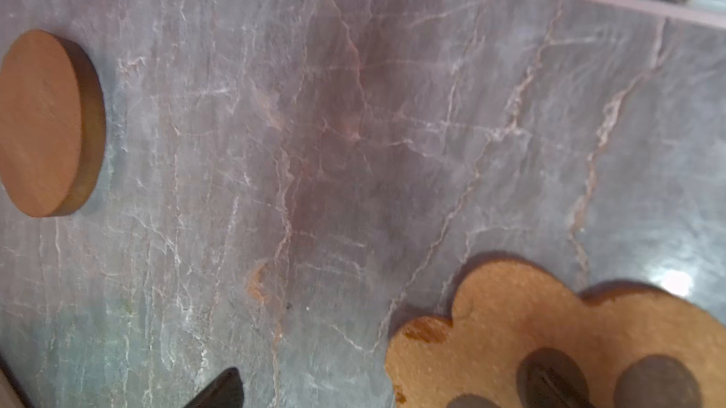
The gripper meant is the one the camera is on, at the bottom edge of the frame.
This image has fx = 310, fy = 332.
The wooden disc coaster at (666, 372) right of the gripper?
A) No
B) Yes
B
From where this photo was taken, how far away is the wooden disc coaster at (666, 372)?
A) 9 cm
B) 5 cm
A
